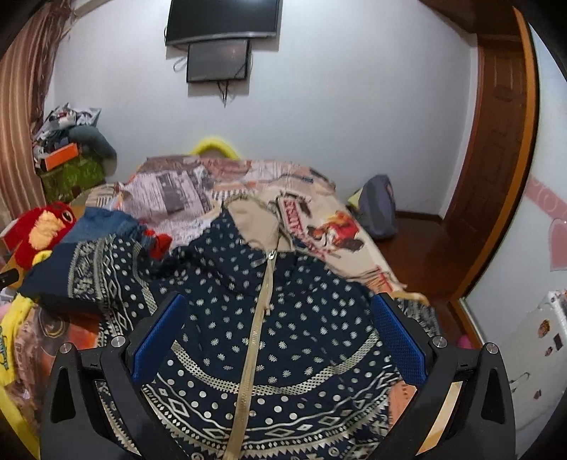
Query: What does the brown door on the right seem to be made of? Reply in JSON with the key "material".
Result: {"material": "wood"}
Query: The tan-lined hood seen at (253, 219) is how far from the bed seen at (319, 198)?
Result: 29.6 centimetres.
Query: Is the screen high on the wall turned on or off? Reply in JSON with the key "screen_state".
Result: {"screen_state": "off"}
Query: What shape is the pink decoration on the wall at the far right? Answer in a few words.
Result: a heart
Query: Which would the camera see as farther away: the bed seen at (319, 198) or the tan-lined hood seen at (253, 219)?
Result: The bed.
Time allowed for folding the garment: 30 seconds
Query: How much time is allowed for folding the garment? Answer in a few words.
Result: 30 seconds
